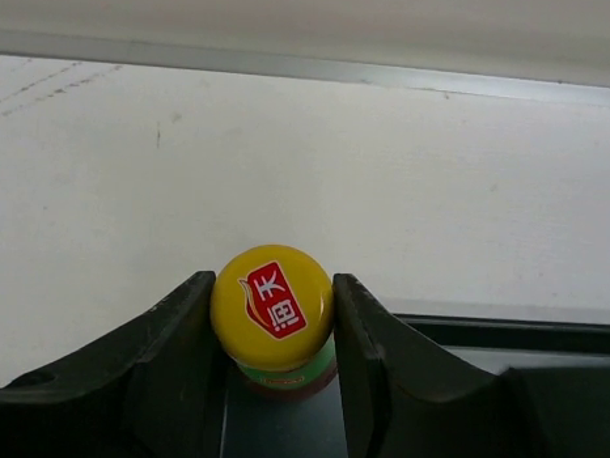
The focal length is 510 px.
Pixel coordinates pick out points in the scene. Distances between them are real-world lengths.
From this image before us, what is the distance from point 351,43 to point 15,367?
347 mm

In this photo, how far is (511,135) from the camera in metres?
0.40

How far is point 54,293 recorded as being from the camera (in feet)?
1.15

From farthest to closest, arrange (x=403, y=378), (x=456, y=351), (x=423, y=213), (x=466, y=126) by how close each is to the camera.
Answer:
(x=466, y=126) → (x=423, y=213) → (x=456, y=351) → (x=403, y=378)

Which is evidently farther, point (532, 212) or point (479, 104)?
point (479, 104)

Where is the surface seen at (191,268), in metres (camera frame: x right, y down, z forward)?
(-0.080, 0.028, 0.357)

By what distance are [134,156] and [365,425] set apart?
0.35 m

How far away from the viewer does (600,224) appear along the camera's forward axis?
37.1 cm

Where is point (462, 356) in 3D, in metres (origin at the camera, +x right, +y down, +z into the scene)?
(0.103, 0.084, 0.337)

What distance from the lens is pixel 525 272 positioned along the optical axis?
0.36 meters

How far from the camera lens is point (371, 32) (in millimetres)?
403

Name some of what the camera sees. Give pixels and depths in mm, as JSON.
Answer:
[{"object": "tall red-labelled bottle", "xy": [272, 306], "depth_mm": 129}]

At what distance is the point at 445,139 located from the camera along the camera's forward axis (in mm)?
393

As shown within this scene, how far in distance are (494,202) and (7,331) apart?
1.166 ft

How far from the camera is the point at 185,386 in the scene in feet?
0.33

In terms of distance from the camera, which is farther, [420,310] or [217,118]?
[217,118]

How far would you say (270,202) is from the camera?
1.229 ft

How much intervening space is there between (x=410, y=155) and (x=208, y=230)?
0.16 m
